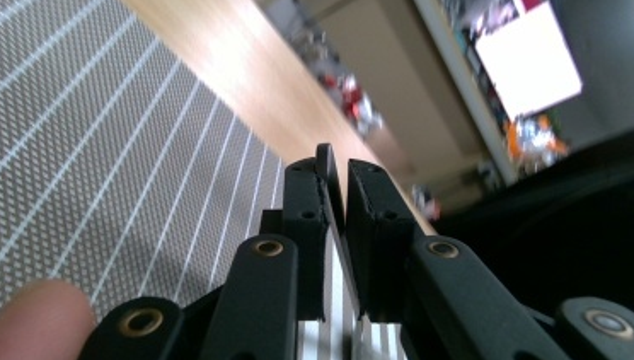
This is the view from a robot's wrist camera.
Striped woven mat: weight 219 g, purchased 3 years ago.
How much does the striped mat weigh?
219 g
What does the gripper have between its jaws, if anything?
It seems to have a thin, dark, flat piece between its jaws, though it's hard to tell what it is.
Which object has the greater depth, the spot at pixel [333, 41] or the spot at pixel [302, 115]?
The spot at pixel [333, 41], I'd say.
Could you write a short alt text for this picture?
A black gripper points toward a striped grey mat on a light wooden surface, with a blurry, cluttered room behind.
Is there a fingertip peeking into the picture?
Yes, at the lower left.
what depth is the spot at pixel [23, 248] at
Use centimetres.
Around 9.3 cm.
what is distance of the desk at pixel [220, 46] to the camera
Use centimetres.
I'd say 20.4 cm.
